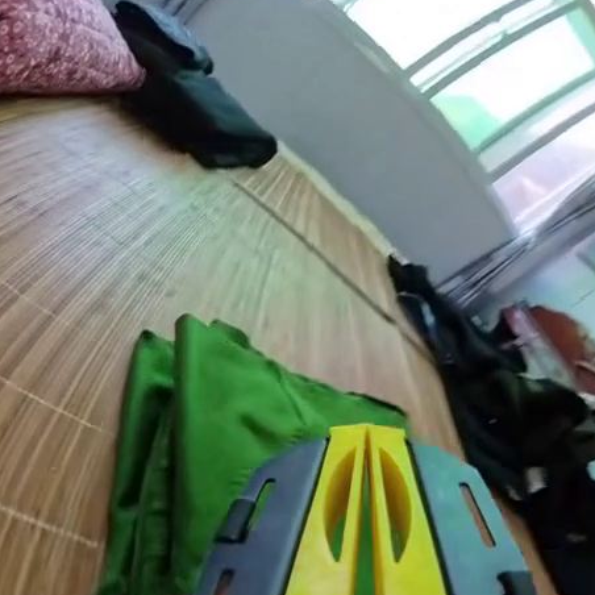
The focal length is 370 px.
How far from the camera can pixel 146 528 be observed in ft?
0.741

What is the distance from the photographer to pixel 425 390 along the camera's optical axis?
0.977 meters

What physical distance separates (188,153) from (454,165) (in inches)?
110.13

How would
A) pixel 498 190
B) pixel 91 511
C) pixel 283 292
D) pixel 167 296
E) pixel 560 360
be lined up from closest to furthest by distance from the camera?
pixel 91 511
pixel 167 296
pixel 283 292
pixel 560 360
pixel 498 190

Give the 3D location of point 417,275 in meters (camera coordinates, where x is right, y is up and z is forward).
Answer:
(0.518, 0.114, 1.612)

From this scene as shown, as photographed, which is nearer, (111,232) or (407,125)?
(111,232)

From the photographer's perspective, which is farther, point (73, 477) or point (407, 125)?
point (407, 125)

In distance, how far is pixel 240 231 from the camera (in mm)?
825

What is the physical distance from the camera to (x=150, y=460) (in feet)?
0.915

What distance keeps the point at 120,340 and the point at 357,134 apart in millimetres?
3050

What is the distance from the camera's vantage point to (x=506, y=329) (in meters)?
2.922

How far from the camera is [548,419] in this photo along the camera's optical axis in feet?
3.139

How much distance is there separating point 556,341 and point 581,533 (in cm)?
204.6

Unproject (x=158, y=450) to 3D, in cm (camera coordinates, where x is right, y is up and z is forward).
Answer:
(-12.0, -11.8, 28.2)

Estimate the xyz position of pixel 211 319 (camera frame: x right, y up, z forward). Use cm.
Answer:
(-12.2, -2.6, 53.5)

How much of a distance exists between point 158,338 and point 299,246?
2.162ft

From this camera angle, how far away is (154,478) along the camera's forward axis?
10.23 inches

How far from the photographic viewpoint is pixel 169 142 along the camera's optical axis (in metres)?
0.927

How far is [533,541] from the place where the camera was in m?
0.823

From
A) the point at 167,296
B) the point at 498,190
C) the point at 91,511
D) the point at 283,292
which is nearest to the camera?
the point at 91,511

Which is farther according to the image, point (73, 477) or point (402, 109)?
point (402, 109)

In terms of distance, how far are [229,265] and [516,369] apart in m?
1.200

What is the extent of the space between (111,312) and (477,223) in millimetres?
3550
